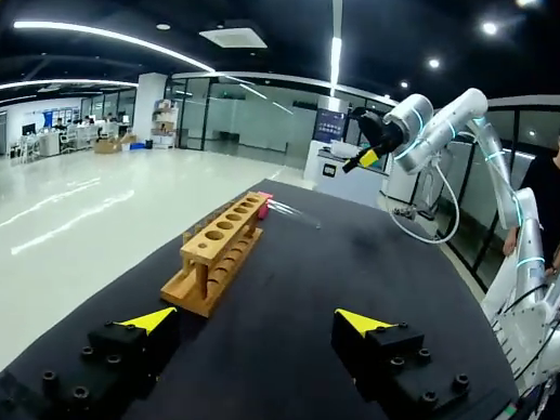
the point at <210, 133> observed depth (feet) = 20.0
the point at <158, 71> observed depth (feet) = 16.3
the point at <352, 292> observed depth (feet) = 1.1
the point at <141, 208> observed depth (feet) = 7.7
